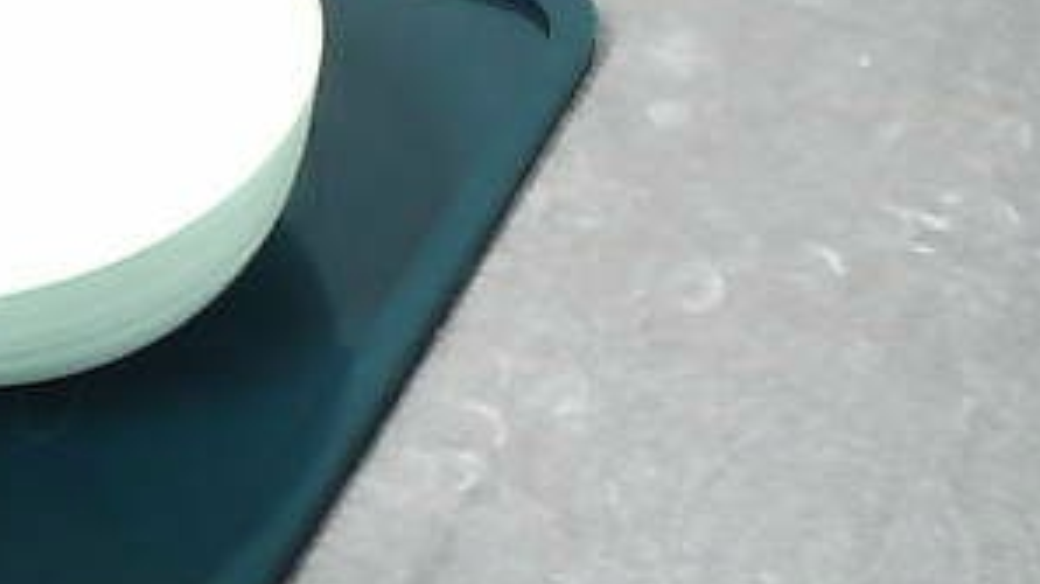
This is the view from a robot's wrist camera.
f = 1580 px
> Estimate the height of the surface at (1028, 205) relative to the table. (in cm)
Its height is 0.0 centimetres.
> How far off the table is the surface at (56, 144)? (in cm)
Its height is 2.0 centimetres.
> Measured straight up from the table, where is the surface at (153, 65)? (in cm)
It's 3.5 centimetres up.
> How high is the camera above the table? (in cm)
The camera is at 26.2 centimetres.
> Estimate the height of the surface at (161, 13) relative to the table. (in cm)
Its height is 4.5 centimetres.
